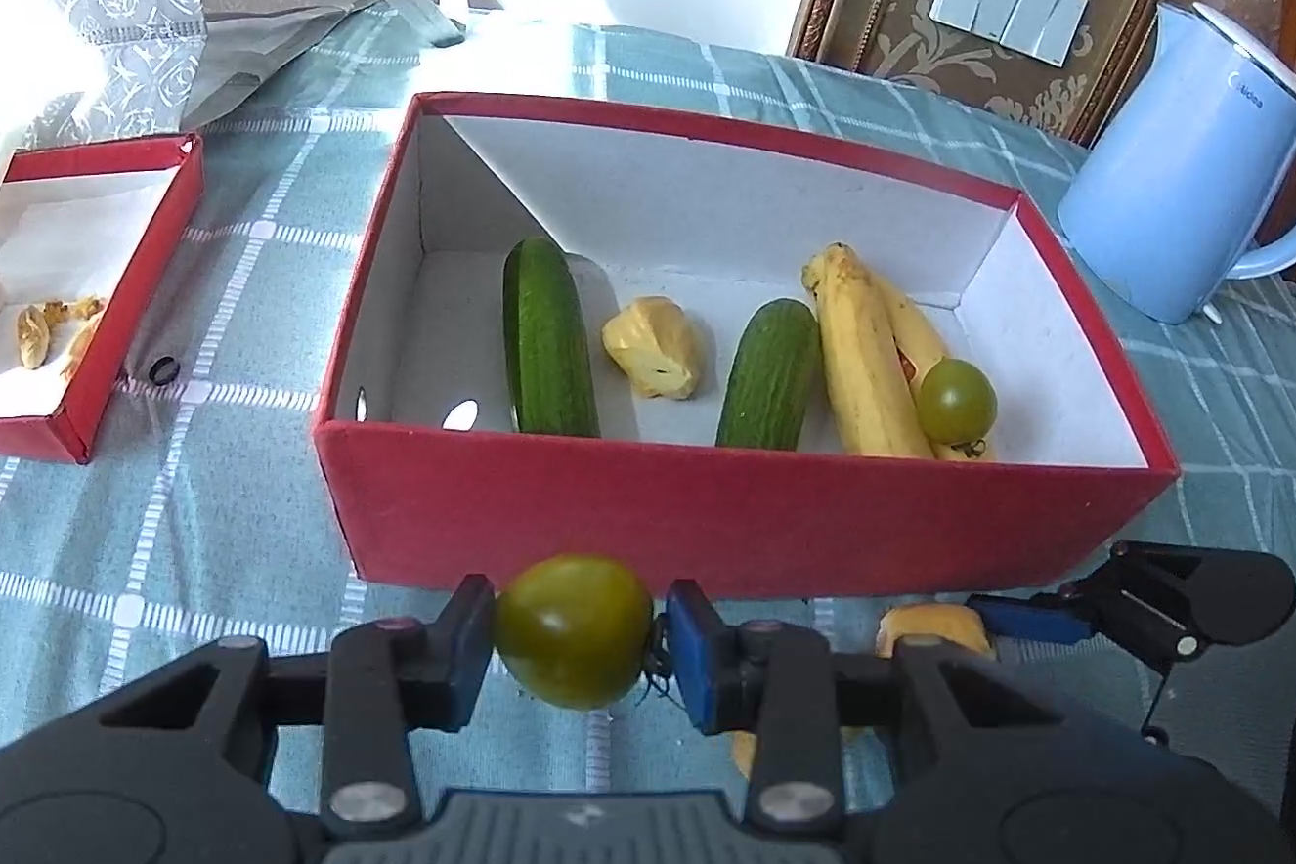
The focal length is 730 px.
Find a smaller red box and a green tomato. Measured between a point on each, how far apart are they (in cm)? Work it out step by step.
Smaller red box: at (117, 305), depth ≈ 27.4 cm
Green tomato: at (572, 641), depth ≈ 13.5 cm
Difference in the image plane ≈ 22.4 cm
Depth difference = 27.4 - 13.5 = 13.9 cm
Distance = √(difference in the image plane² + depth difference²) = √(22.4² + 13.9²) = 26.4 cm
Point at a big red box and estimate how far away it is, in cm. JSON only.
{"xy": [744, 508], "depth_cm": 20.9}
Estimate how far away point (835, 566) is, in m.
0.245
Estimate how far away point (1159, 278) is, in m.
0.415
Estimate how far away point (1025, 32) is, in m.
0.569
